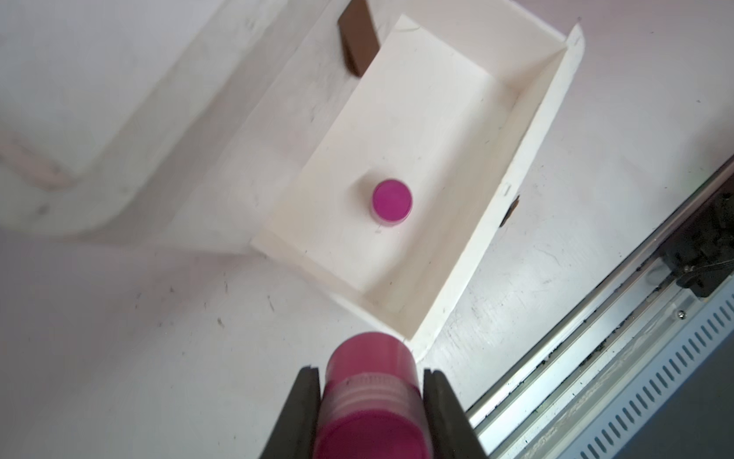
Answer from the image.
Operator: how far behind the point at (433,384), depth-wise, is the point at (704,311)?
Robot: 232 mm
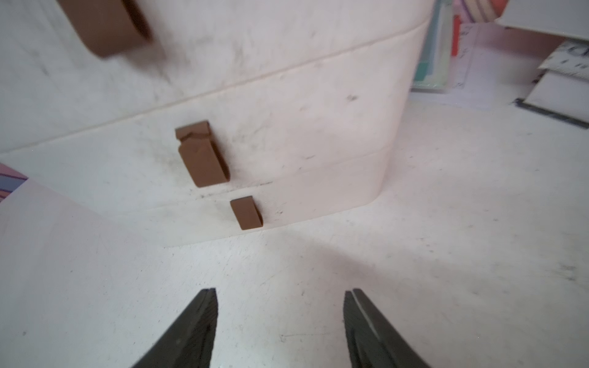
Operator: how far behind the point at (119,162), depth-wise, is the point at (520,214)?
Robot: 58 mm
